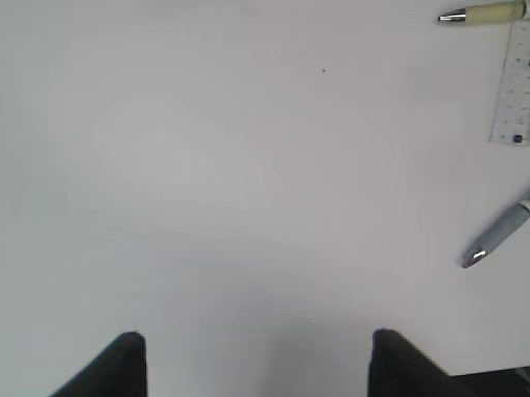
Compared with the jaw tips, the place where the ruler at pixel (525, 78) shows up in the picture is higher.
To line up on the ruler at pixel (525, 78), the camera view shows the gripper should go up.
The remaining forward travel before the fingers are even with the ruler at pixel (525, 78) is 26.3 cm.
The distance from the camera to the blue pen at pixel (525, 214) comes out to 34.5 cm.
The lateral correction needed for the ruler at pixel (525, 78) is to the right.
